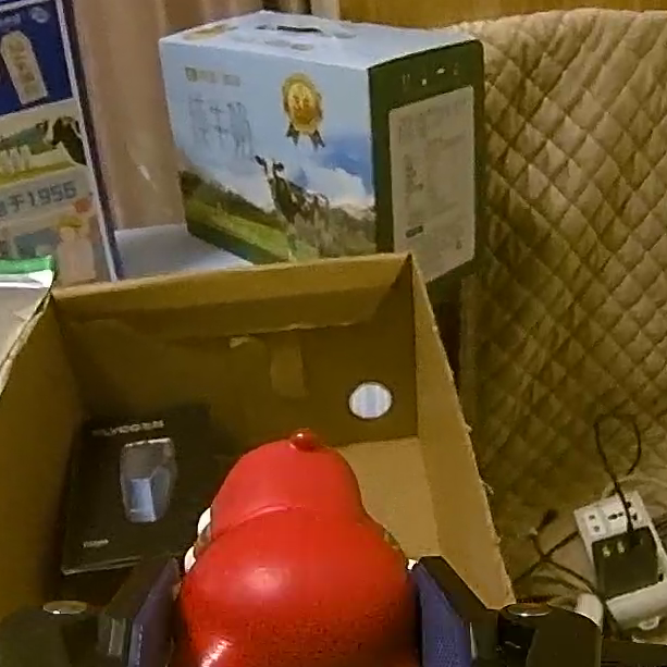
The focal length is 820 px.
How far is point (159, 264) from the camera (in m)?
0.750
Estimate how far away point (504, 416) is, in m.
0.827
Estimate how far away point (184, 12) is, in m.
1.429
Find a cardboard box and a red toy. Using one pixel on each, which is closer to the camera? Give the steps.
Cardboard box: at (323, 138), depth ≈ 57.7 cm
Red toy: at (298, 605), depth ≈ 11.9 cm
Comparison: 11.9 < 57.7
Closer: red toy
